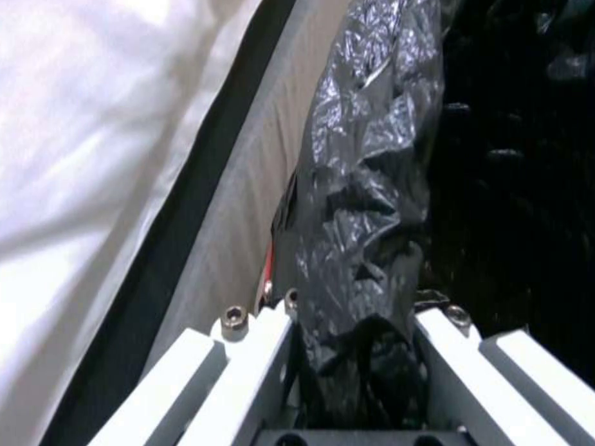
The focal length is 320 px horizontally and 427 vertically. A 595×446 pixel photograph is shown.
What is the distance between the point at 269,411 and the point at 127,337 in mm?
214

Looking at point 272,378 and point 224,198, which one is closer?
point 272,378

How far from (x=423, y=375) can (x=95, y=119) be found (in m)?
0.14

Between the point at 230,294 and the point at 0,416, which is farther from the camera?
the point at 230,294

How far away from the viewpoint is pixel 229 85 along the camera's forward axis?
339 millimetres

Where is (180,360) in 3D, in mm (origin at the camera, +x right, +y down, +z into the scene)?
(-29, 25, 77)

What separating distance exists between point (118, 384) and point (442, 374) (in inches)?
9.86

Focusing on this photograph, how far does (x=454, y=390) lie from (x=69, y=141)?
140mm

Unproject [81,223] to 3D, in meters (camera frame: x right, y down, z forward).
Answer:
(-0.090, 0.000, 0.128)

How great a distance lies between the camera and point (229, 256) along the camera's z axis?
1.228ft

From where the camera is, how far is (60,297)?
0.411 feet

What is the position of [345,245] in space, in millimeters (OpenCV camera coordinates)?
(11, 4, 75)

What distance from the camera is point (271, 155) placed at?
440mm

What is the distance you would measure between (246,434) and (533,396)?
62 millimetres

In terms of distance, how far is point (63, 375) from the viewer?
5.73 inches

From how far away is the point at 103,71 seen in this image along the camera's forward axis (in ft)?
0.41

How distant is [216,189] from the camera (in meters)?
0.35

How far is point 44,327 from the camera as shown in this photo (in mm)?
121

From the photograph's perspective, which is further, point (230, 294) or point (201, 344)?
point (230, 294)

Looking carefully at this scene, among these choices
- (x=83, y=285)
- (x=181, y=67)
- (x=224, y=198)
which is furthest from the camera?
(x=224, y=198)

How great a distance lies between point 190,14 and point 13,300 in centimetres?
12.8

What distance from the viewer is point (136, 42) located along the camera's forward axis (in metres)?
0.14

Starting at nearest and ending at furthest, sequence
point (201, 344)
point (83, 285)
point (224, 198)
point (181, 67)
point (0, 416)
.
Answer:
1. point (201, 344)
2. point (0, 416)
3. point (83, 285)
4. point (181, 67)
5. point (224, 198)
